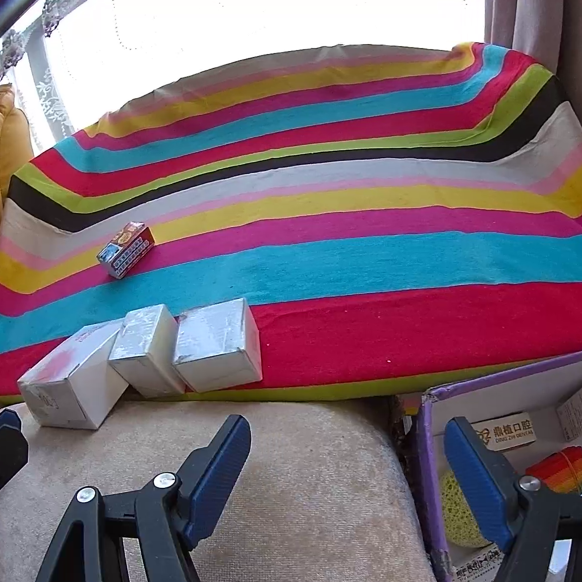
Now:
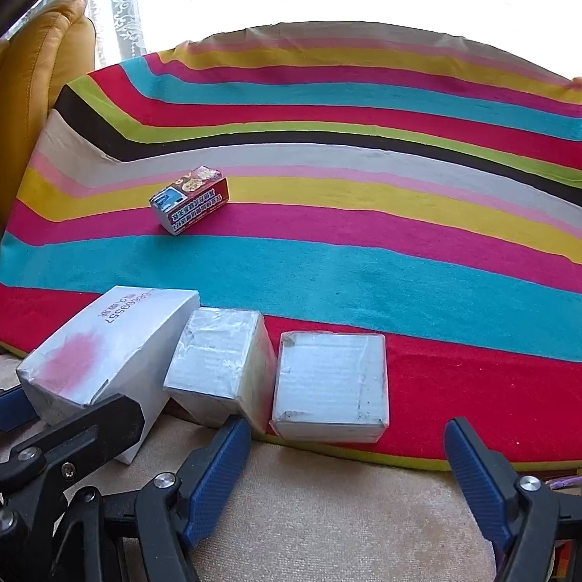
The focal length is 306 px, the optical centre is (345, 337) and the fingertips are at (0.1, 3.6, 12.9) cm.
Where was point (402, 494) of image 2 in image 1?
[284, 416]
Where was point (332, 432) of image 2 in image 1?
[216, 369]
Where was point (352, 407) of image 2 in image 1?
[221, 344]
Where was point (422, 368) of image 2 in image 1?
[295, 322]
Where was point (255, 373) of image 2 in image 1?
[165, 342]
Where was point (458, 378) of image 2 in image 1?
[326, 322]
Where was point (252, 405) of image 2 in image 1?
[162, 362]
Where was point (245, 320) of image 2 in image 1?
[155, 311]
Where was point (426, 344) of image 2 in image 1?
[297, 304]
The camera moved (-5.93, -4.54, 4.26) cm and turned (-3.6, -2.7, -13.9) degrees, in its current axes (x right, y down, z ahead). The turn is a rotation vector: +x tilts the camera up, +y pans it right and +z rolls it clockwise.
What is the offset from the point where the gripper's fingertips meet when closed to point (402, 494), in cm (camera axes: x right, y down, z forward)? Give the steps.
Match in image 1: (284, 416)
Lens distortion: too large to triangulate
Depth ≈ 11.9 cm
Right of the camera ≈ 2.5 cm
Down from the camera ≈ 6.8 cm
From the fingertips = (right, down, depth) - fingertips = (2.5, 6.8, 11.9) - (0.1, 3.6, 12.9) = (2.4, 3.2, -1.0) cm
If I closed now, would that point be between the fingertips? no
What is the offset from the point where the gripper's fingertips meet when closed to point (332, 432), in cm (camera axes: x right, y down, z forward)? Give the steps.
Match in image 1: (216, 369)
Lens distortion: small
With the camera's turn undone = (216, 369) rotated by (3.6, 2.7, 13.9) degrees = (231, 320)
Parallax in y = 320 - 432 = -112 px
Pixels from centre = 320 - 337 = -17 px
Depth = (focal length · move down - pixels from centre · move ahead) / parallax = (306 · (-4.54) - (-17) · 4.26) / (-112) = (-1389.24 - (-72.42)) / (-112) = -1316.82 / (-112) = 11.8 cm
Right of the camera = (x - centre x) · depth / focal length = (332 - 345) · 11.8 / 306 = -0.5 cm
Down from the camera = (y - centre y) · depth / focal length = (432 - 337) · 11.8 / 306 = 3.7 cm
From the fingertips = (right, down, depth) - fingertips = (-0.5, 3.7, 11.8) - (0.1, 3.6, 12.9) = (-0.6, 0.1, -1.1) cm
If I closed now, would that point be between the fingertips? yes
